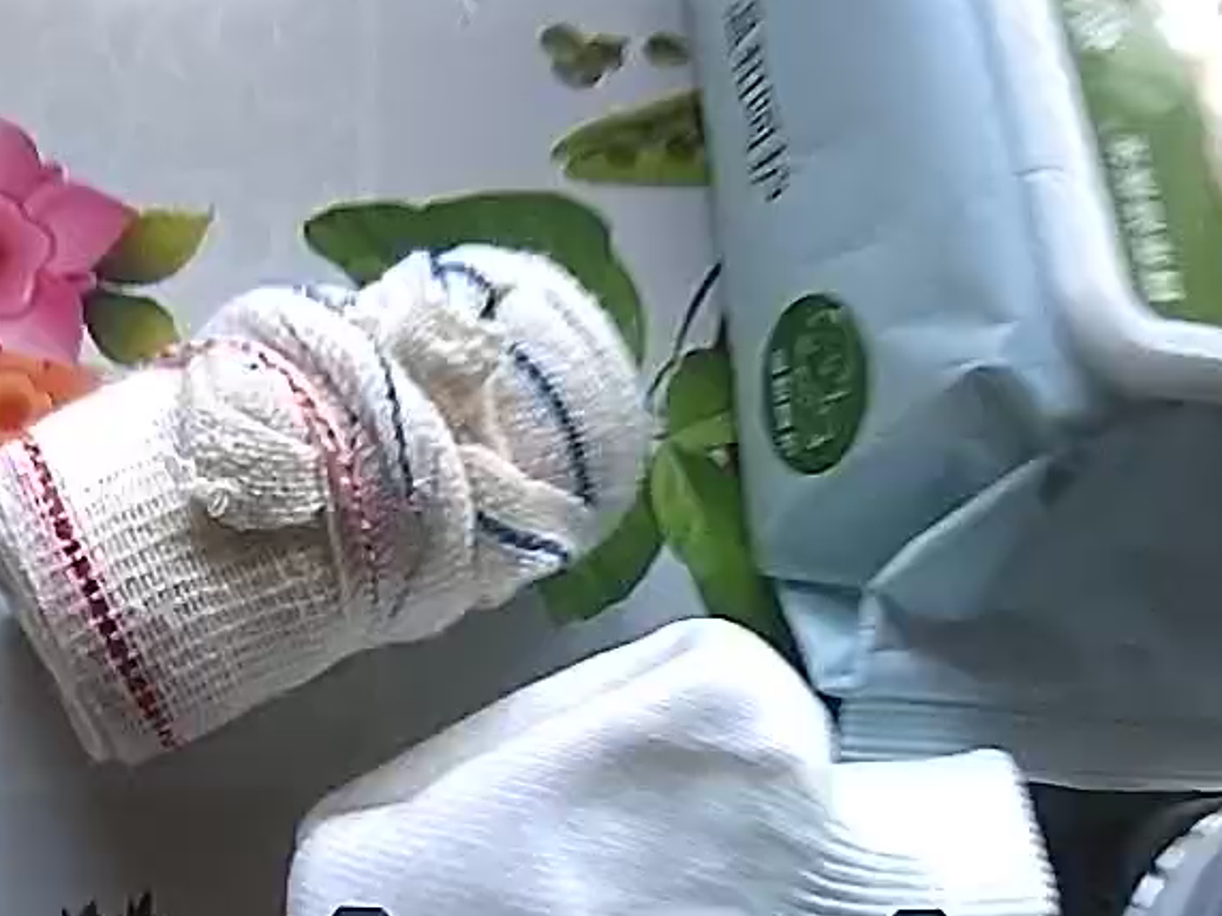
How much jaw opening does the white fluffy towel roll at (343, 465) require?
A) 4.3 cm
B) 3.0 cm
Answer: A)
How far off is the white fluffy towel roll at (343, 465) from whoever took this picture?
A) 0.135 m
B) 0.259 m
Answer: A)
